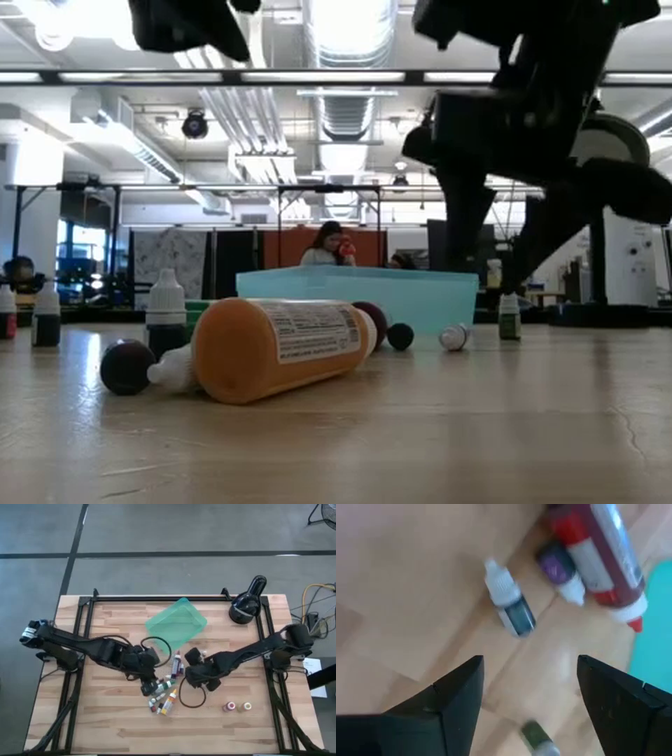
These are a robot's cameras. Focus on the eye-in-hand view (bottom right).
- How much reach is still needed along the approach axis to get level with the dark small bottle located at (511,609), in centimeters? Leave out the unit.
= 3.2
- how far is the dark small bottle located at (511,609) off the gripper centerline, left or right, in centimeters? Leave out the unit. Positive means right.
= -1.2
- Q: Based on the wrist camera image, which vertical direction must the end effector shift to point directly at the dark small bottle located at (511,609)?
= up
